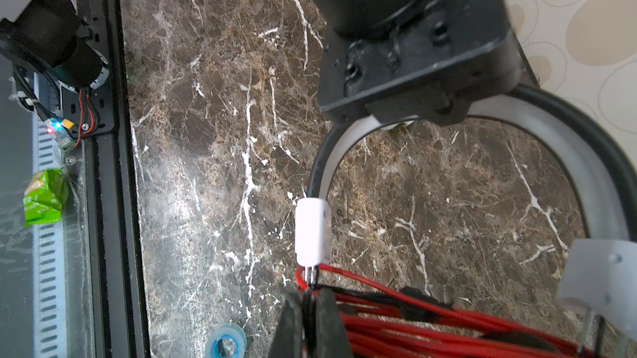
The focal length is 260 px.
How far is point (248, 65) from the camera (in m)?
0.435
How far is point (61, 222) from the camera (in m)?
0.351
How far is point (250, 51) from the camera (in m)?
0.441
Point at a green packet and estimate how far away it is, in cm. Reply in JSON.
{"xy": [46, 193], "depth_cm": 32.9}
